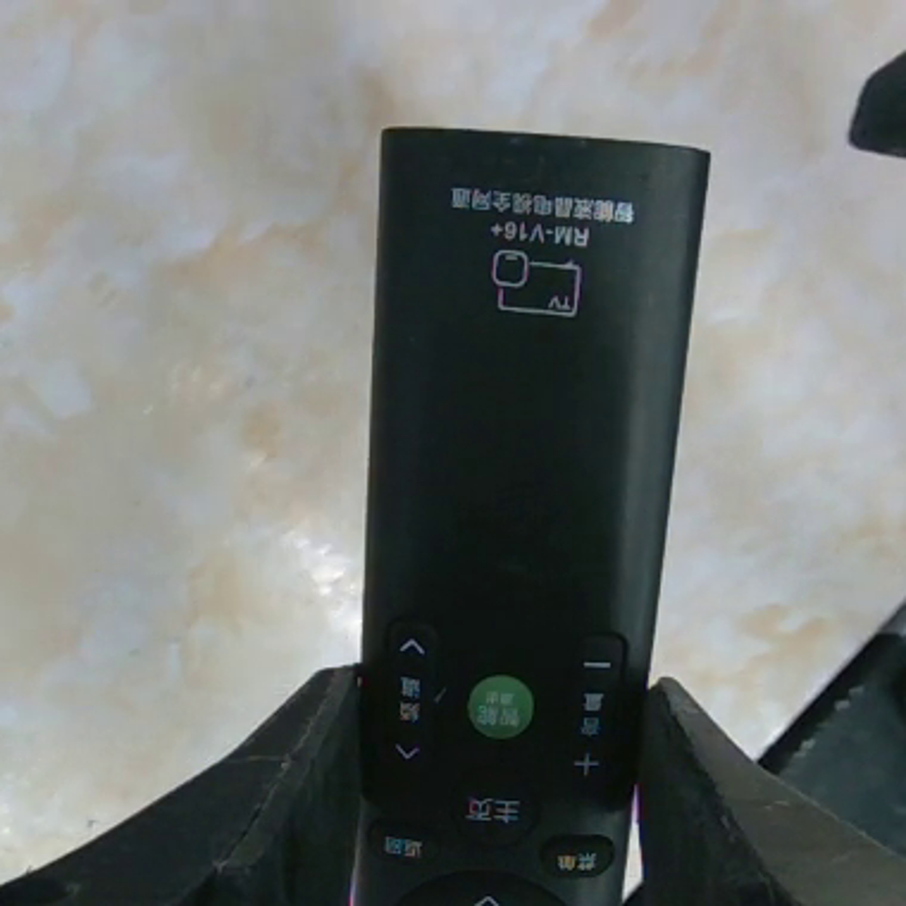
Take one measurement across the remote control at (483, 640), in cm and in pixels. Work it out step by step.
Real size ≈ 3.8 cm
Endpoints: (363, 635), (649, 647)
Apparent size = √((649 − 363)² + (647 − 635)²) = 286 px
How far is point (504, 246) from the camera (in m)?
0.123
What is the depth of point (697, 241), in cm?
12.6
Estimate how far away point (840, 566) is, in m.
0.433
